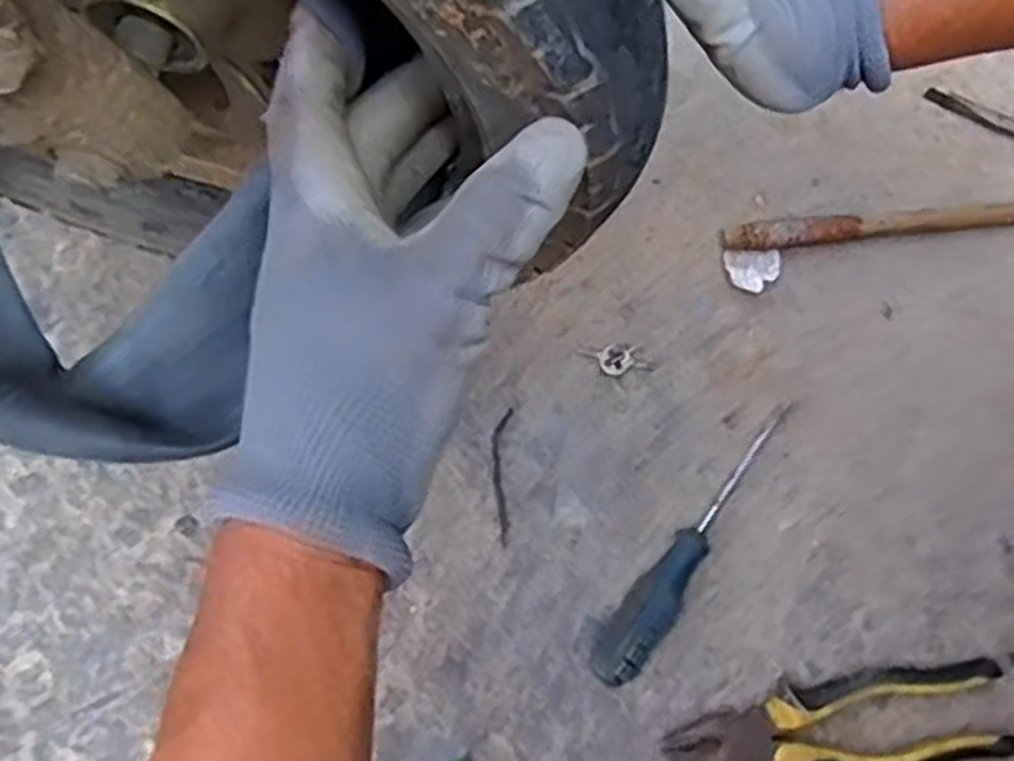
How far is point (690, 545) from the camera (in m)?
0.541
